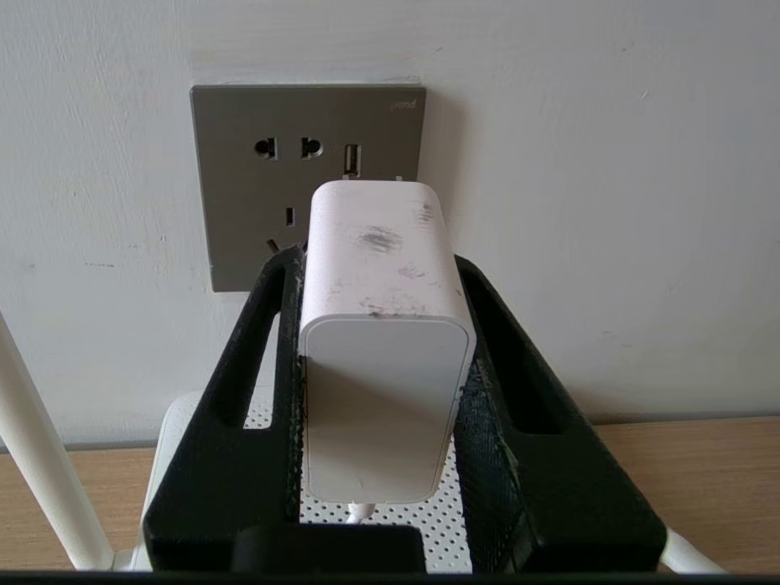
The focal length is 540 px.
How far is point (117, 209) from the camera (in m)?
0.221
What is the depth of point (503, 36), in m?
0.192
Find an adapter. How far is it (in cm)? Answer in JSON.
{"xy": [382, 333], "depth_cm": 9.0}
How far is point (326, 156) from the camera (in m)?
0.208
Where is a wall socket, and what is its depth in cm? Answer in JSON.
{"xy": [256, 182], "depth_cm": 21.1}
